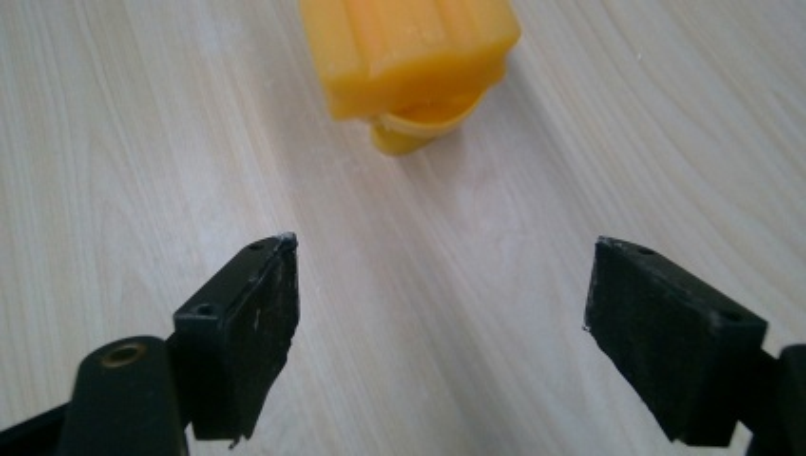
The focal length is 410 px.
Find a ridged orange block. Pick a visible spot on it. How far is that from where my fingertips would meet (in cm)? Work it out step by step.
Where the fingertips would meet: at (435, 251), depth ≈ 11.2 cm
Ridged orange block: at (409, 54), depth ≈ 13.5 cm
Ahead = object depth − fingertip depth = 13.5 − 11.2 = 2.3 cm
Right of the fingertips ≈ -0.6 cm
Down from the fingertips ≈ -6.3 cm
Straight-line distance = √(ahead² + right² + down²) = √(2.3² + (-0.6)² + (-6.3)²) = 6.7 cm
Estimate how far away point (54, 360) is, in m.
0.193
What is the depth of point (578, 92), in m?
0.233
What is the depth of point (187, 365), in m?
0.065
